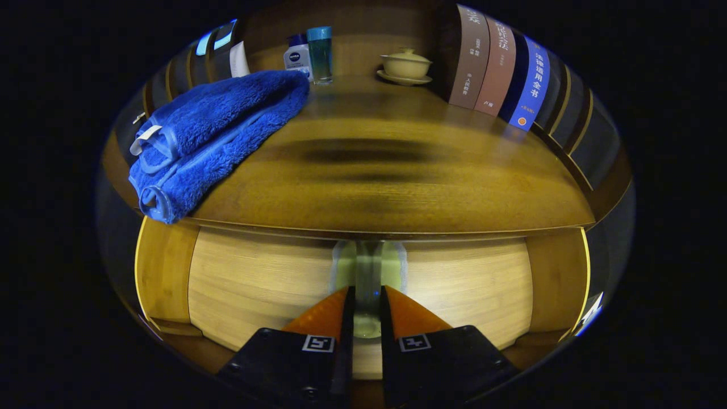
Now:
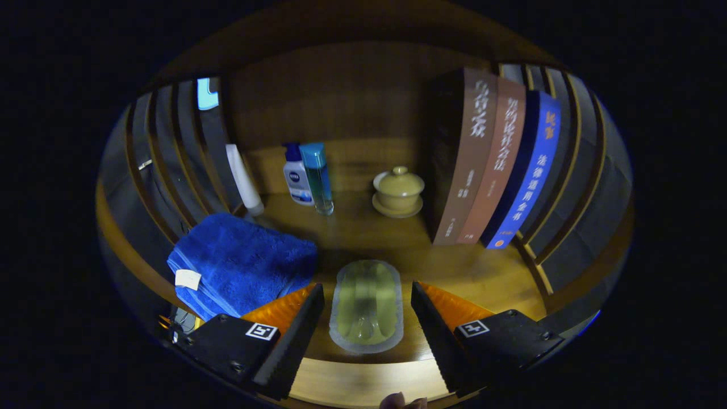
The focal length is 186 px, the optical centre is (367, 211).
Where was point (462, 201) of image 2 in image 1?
[475, 59]
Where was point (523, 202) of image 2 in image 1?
[537, 81]
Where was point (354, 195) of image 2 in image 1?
[357, 78]
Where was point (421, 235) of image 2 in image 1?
[434, 99]
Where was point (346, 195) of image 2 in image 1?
[348, 77]
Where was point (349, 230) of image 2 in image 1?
[349, 91]
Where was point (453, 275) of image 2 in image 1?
[481, 128]
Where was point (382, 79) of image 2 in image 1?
out of view
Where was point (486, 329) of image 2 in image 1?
on the gripper
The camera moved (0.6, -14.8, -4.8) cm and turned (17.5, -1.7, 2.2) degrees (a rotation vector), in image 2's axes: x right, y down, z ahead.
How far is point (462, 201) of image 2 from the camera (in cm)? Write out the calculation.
Match in image 1: (475, 59)
Lens distortion: too large to triangulate
Estimated depth ≈ 20.0 cm
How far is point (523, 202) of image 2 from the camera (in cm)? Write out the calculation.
Match in image 1: (537, 81)
Lens distortion: too large to triangulate
Estimated depth ≈ 17.2 cm
